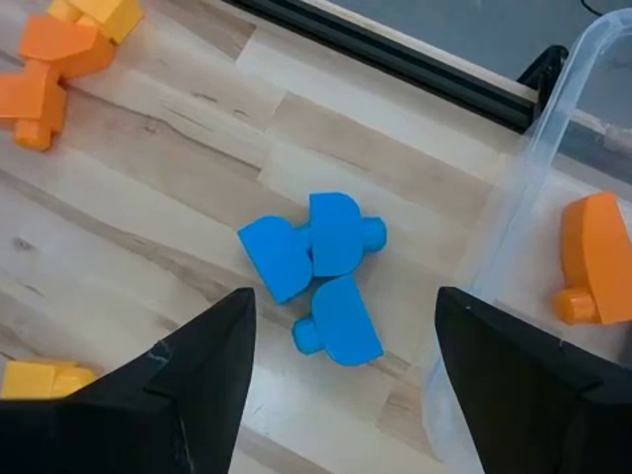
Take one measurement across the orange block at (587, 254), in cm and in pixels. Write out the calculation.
Real size ≈ 9.7 cm
Opposite edges: (572, 202), (607, 325)
Apparent size = √((607 − 572)² + (325 − 202)²) = 128 px
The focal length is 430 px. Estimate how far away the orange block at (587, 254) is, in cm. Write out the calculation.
Depth = focal length × real size ÷ apparent size = 430 × 9.7 ÷ 128 = 32.6 cm
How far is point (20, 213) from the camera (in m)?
0.369
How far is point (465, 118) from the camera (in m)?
0.374
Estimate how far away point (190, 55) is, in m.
0.390
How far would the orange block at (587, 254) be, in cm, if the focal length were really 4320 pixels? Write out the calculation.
Depth = focal length × real size ÷ apparent size = 4320 × 9.7 ÷ 128 = 327.4 cm
